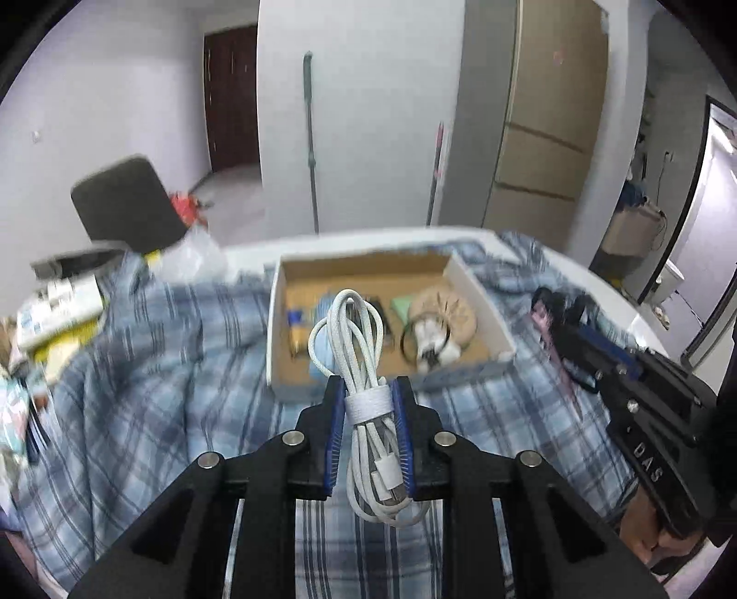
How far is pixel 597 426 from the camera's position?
8.99 inches

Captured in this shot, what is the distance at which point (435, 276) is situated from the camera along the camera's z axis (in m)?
0.405

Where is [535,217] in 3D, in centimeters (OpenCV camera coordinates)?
(73.8, -41.4, 104.4)

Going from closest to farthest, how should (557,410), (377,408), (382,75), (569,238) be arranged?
1. (377,408)
2. (557,410)
3. (382,75)
4. (569,238)

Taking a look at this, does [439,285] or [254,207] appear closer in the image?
[439,285]

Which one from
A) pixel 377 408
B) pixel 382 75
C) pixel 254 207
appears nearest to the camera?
pixel 377 408

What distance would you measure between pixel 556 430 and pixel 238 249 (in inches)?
20.90

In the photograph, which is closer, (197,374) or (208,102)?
(197,374)

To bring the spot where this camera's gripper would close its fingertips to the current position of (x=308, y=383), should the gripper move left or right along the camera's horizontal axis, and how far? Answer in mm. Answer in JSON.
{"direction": "left", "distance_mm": 49}

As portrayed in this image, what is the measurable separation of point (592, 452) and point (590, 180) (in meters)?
1.515

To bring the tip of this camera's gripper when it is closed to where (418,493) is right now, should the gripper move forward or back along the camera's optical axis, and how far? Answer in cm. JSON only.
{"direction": "back", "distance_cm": 6.7}

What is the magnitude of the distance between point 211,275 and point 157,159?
8.914ft

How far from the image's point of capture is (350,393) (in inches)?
4.94

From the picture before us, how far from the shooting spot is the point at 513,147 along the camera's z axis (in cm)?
82.6

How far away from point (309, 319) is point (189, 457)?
7.54 inches

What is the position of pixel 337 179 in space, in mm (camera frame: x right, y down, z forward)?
(-151, -654, 1296)

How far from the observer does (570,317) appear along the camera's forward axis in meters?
0.145

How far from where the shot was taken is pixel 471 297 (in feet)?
1.127

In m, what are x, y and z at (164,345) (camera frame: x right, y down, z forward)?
(-0.221, 0.037, 0.247)

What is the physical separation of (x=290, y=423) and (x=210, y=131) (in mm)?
4214

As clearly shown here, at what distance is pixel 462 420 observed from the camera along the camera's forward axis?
24.7 cm

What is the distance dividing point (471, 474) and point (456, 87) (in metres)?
1.547

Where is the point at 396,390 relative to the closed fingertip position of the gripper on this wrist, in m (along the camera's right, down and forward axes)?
(0.012, -0.003, -0.019)

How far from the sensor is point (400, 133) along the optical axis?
1179 mm

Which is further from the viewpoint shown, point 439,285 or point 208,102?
point 208,102

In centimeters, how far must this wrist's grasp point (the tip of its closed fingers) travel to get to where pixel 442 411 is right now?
15.6

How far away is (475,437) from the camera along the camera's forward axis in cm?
23.3
